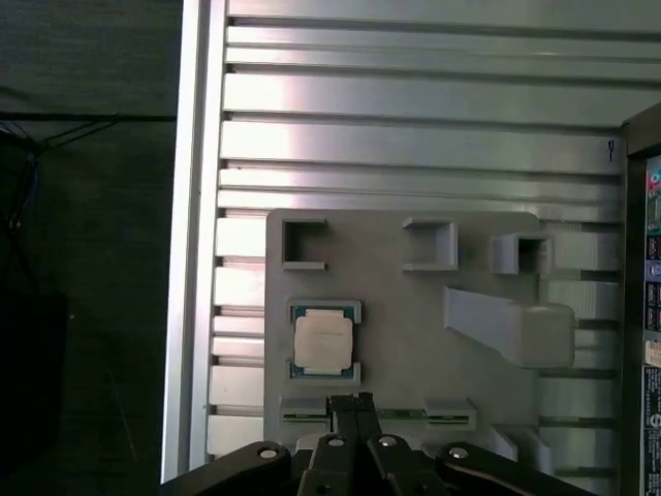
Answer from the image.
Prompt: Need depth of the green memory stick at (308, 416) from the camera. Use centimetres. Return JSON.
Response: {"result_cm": 30.2}

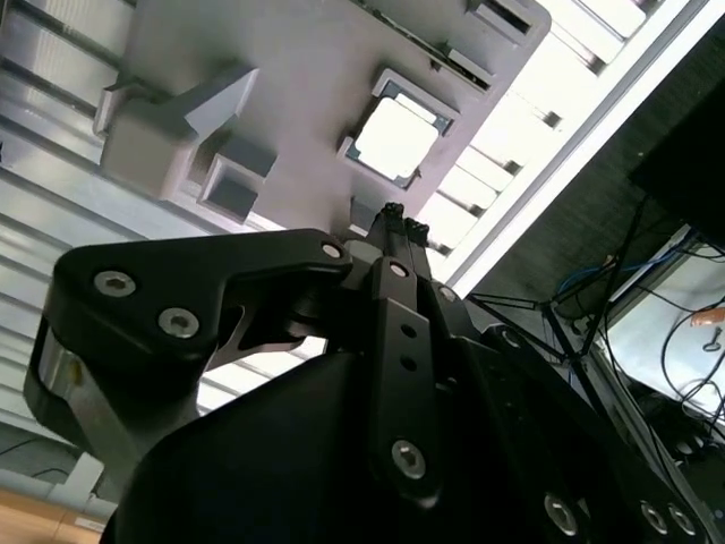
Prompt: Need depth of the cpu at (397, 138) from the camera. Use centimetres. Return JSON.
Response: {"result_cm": 28.6}

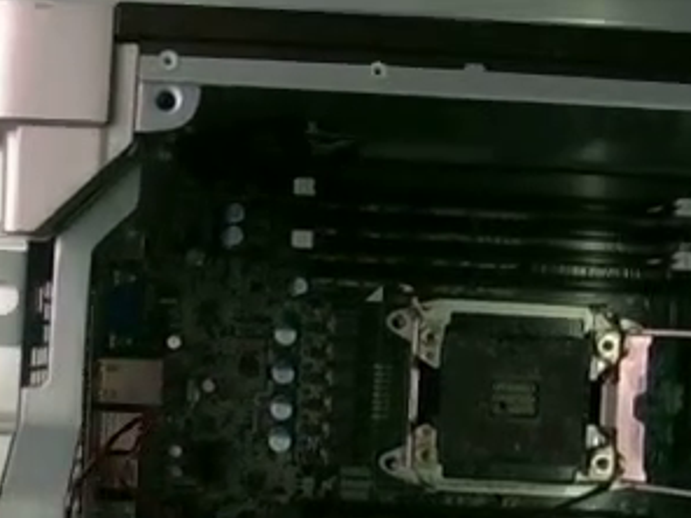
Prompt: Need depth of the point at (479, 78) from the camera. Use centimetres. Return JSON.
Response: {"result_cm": 22.8}

